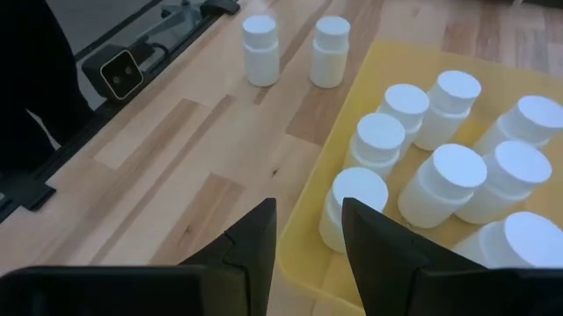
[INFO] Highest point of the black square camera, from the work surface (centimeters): 5.2
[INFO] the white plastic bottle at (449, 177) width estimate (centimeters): 3.8
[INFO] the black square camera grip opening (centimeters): 5.2
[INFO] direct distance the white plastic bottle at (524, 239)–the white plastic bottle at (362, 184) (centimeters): 9.6
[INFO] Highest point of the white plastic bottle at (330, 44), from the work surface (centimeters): 7.0
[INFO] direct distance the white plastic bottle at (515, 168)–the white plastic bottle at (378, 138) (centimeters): 9.2
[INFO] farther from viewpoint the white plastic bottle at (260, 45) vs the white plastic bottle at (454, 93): white plastic bottle at (260, 45)
